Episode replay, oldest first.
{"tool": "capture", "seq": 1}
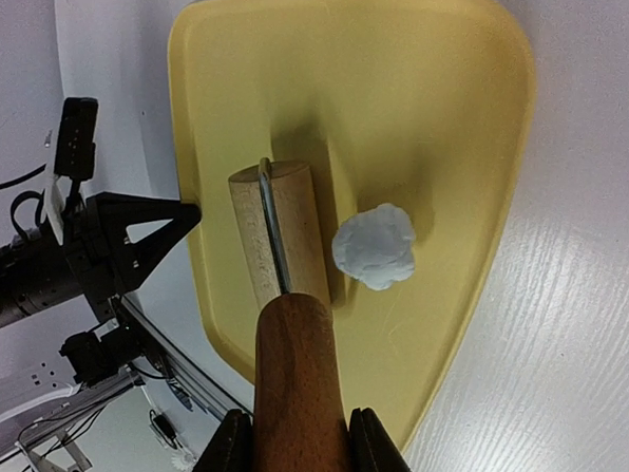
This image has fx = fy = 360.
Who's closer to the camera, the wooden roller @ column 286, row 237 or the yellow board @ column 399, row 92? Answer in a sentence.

The yellow board is closer to the camera.

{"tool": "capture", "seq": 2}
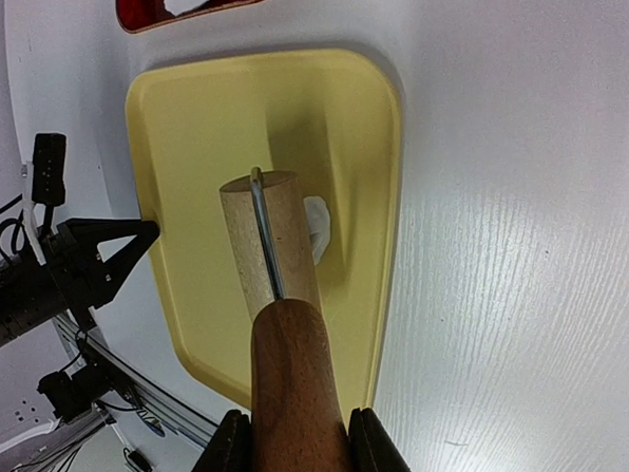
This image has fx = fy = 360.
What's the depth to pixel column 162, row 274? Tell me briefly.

Depth: 328 millimeters.

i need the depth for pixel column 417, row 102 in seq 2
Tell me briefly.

About 161 millimeters from the camera.

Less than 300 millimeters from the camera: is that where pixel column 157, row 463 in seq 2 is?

no

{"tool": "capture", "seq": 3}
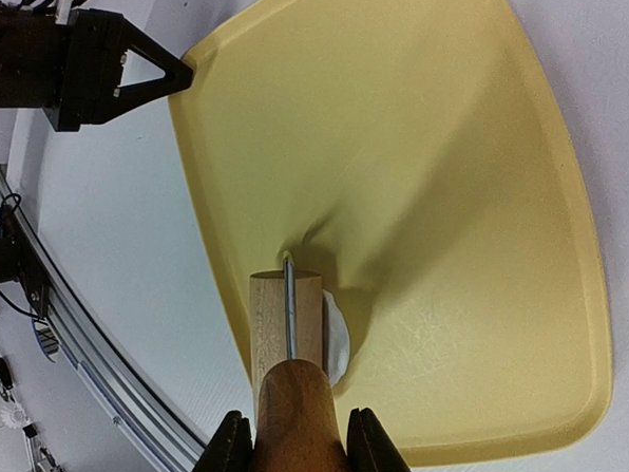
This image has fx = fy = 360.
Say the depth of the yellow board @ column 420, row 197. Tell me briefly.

173 millimeters.

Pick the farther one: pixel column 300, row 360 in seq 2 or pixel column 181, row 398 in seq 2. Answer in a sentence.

Pixel column 181, row 398 in seq 2, it's more distant.

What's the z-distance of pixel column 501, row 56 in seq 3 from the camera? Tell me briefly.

About 144 millimeters.

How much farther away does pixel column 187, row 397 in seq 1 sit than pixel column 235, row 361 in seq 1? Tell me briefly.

About 193 millimeters.

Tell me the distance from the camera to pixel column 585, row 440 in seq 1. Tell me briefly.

Around 132 millimeters.

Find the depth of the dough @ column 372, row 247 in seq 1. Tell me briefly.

Roughly 153 millimeters.

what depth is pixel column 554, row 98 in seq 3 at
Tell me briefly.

Somewhere near 137 millimeters.

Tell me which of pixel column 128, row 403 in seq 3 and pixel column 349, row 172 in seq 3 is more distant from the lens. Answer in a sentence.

The more distant is pixel column 128, row 403 in seq 3.

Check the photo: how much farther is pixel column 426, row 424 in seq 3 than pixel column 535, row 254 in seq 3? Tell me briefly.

By about 36 millimeters.

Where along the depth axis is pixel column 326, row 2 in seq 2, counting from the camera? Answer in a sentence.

It's roughly 162 millimeters from the lens.

